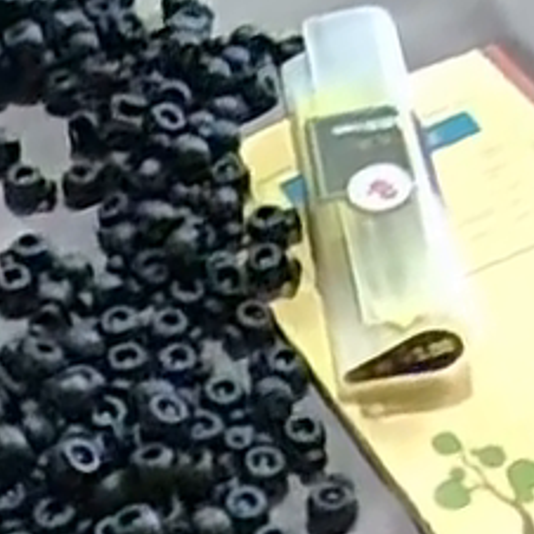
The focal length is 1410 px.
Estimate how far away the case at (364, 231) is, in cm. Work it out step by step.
Edges: (333, 12), (413, 410)
Real size ≈ 13.8 cm
Apparent size = √((413 - 333)² + (410 - 12)²) = 406 px
Depth = focal length · real size / apparent size = 1410 · 13.8 / 406 = 47.9 cm
